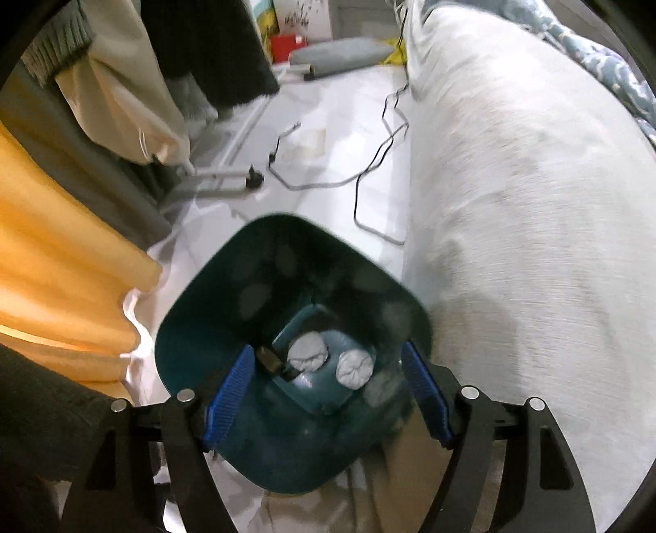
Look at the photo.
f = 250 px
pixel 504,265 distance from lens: 11 cm
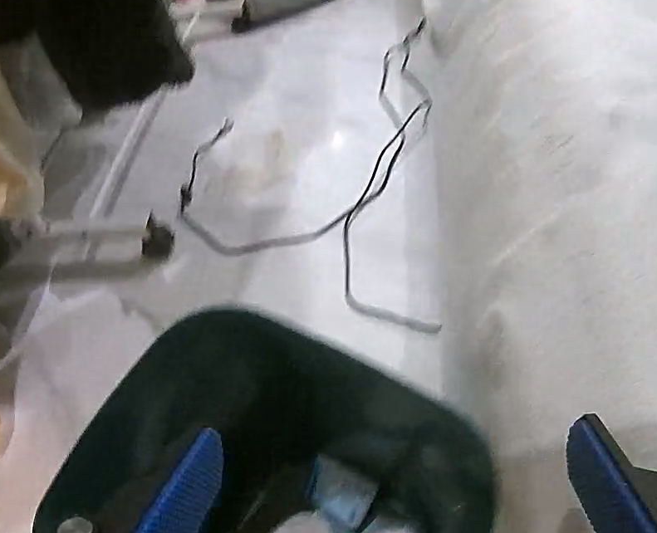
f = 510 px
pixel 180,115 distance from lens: 91 cm
